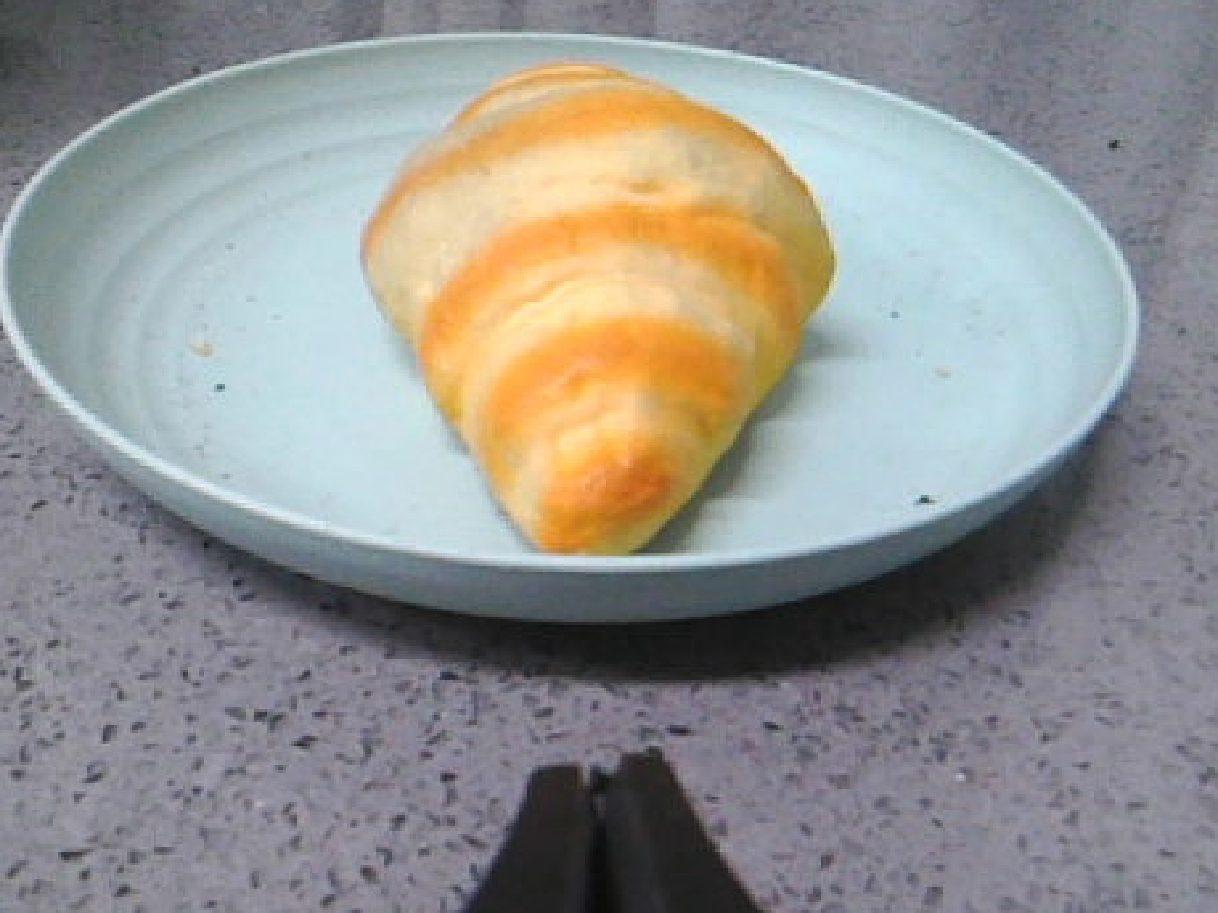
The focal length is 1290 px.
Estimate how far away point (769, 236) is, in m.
0.22
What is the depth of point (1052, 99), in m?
0.39
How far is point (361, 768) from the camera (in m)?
0.17
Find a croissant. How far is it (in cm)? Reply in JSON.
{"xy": [602, 297], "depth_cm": 20.2}
